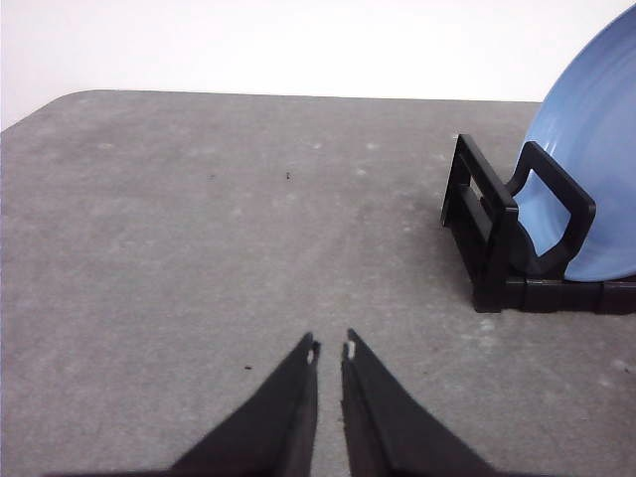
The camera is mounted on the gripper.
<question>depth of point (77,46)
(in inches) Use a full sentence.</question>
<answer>Along the camera's viewing axis, point (77,46) is 26.5 inches out.</answer>
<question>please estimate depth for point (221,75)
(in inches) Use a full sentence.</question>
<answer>The range from the camera to point (221,75) is 27.4 inches.</answer>
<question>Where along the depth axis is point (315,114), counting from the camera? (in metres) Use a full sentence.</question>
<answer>The z-distance from the camera to point (315,114) is 0.636 metres.</answer>
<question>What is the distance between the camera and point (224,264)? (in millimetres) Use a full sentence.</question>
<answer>In camera coordinates, point (224,264) has a depth of 339 millimetres.</answer>
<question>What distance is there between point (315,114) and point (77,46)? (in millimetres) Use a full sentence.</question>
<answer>The straight-line distance between point (315,114) and point (77,46) is 375 millimetres.</answer>
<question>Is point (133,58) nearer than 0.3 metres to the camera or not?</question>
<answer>No.</answer>
